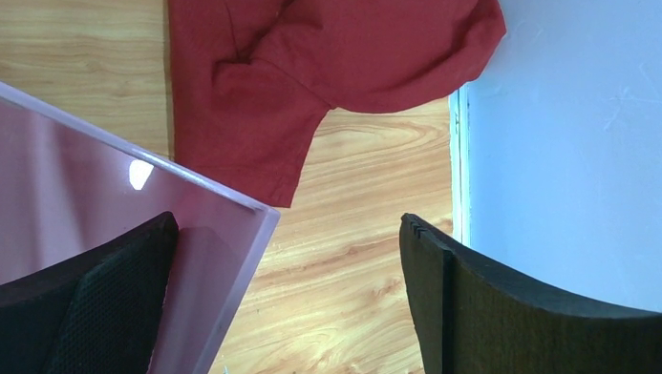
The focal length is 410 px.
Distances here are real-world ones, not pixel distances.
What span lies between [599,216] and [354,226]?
0.842 feet

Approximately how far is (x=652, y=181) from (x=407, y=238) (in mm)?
378

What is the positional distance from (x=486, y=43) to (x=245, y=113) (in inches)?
11.92

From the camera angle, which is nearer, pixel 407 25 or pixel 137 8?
pixel 137 8

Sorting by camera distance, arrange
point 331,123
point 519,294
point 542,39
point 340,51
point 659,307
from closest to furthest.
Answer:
point 519,294 → point 340,51 → point 331,123 → point 659,307 → point 542,39

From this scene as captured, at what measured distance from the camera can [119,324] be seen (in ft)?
0.328

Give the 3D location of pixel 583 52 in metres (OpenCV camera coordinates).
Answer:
(0.255, -0.136, 0.425)

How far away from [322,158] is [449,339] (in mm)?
298

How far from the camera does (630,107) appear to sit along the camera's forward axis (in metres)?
0.400

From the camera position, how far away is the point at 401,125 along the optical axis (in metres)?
0.436

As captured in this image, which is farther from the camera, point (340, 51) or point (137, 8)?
point (340, 51)

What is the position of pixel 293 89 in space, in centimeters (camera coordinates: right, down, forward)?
(-3.2, -8.2, 33.9)

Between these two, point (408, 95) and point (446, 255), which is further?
point (408, 95)

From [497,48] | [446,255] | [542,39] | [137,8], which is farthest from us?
[497,48]

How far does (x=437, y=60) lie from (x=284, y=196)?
225mm

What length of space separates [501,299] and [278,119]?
0.284 m

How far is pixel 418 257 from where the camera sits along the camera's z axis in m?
0.125

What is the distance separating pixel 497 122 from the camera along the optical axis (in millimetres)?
526

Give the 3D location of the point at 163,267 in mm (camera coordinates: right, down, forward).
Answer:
(-54, 26, 131)

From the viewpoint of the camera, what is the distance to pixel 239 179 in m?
0.341

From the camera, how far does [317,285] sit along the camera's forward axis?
408 mm

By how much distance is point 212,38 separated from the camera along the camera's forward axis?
0.304 metres

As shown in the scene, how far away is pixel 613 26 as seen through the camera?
398 mm
